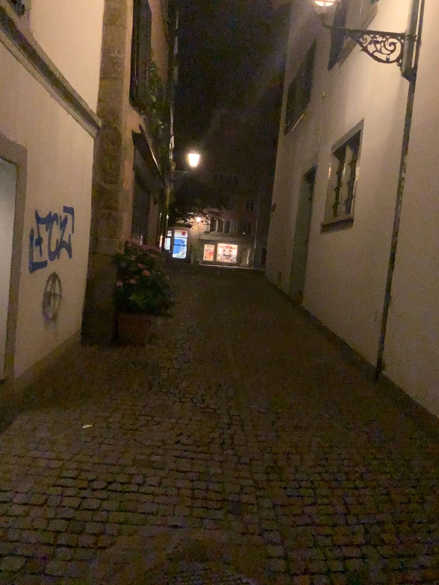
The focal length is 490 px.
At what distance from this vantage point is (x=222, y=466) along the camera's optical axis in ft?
11.0

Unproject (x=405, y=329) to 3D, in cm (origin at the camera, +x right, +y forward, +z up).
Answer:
(183, 478, -42)

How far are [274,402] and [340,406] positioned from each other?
0.61m

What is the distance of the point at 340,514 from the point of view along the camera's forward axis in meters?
2.86

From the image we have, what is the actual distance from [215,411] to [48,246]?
2.13m

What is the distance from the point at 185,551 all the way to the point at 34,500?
35.5 inches

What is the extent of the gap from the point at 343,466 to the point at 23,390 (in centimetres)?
265

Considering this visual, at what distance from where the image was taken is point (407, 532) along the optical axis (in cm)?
271

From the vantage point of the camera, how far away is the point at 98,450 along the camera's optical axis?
334 centimetres

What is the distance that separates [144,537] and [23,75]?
316cm

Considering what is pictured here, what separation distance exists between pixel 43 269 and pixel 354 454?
305cm

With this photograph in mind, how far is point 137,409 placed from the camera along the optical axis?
4.16m

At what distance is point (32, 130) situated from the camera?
3.78m

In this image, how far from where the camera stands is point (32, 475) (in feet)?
9.63

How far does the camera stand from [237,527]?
106 inches

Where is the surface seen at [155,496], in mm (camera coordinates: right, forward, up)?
(-375, 2891, -1247)

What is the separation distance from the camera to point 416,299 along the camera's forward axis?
4.59 meters

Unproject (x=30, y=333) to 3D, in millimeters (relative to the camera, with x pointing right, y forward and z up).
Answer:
(-1612, 4152, -406)
